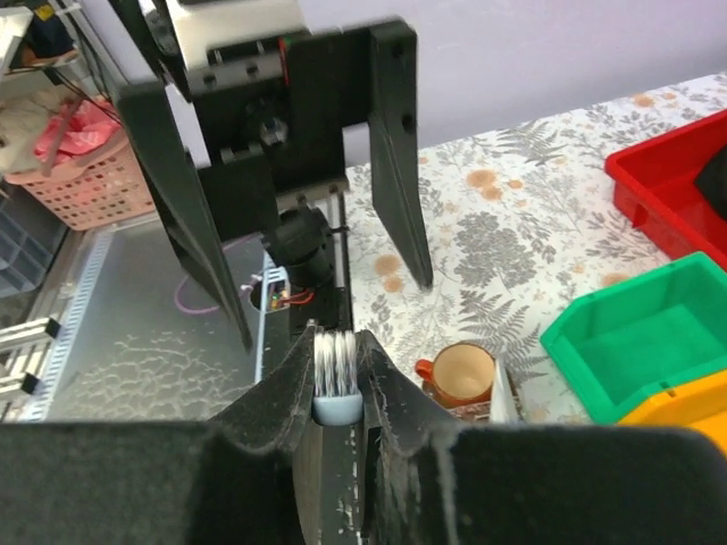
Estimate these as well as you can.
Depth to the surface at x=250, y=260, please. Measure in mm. I'd say 804 millimetres.
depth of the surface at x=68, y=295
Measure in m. Roughly 0.863 metres from the viewpoint.
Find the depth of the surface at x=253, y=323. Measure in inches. It's roughly 28.1 inches from the lens.
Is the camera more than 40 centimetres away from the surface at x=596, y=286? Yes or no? yes
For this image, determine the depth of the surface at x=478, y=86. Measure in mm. The camera is 864 millimetres from the surface at x=478, y=86.
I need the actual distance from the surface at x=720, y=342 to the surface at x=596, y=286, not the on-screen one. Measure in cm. Around 13.7 centimetres.
